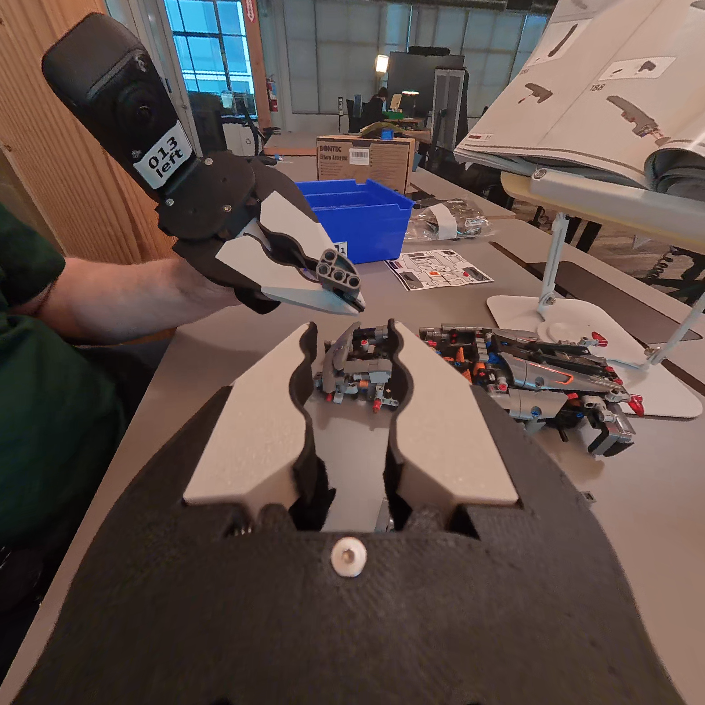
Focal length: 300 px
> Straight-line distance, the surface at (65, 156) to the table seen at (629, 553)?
87.4 centimetres
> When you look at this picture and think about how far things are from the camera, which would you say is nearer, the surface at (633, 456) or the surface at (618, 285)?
the surface at (633, 456)
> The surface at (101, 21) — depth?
12.8 centimetres
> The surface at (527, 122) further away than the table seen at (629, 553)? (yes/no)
yes
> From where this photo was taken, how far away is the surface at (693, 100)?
23.6 centimetres
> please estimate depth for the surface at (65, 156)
50.1 centimetres
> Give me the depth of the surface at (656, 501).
22.9 centimetres
